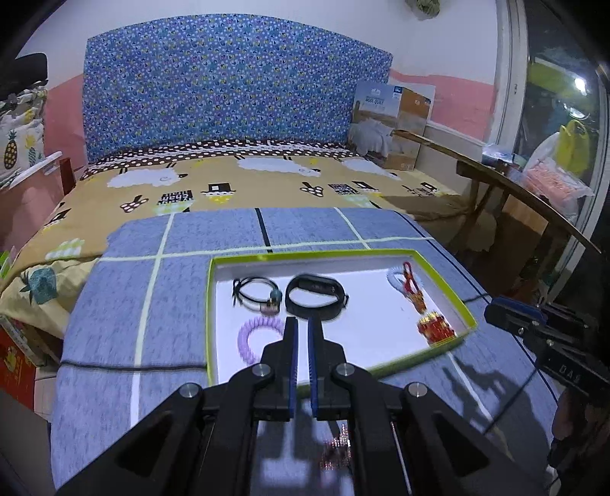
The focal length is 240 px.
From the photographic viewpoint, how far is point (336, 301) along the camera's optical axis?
0.781ft

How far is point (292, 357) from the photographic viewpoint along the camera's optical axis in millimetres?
87

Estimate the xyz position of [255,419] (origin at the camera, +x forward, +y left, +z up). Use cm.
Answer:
(6.4, 1.5, -5.1)

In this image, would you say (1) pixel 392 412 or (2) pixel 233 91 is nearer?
(1) pixel 392 412

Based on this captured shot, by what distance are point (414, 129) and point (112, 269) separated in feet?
4.94

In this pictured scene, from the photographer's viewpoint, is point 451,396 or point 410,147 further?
point 410,147

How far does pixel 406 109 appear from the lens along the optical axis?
1006 mm

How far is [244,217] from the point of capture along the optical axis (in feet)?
1.27

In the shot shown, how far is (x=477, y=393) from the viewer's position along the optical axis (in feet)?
0.56

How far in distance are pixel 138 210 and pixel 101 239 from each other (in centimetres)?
14.4

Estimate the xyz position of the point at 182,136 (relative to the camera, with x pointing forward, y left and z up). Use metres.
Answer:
(1.050, 0.662, 0.699)

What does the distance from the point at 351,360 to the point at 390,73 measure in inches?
73.60

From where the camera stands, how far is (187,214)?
1.227 feet

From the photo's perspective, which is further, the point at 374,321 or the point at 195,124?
the point at 195,124

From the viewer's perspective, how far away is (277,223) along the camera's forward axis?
38.3 cm

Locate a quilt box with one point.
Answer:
(392, 126)

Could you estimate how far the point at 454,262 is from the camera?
1.219 feet

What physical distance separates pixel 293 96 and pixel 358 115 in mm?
429
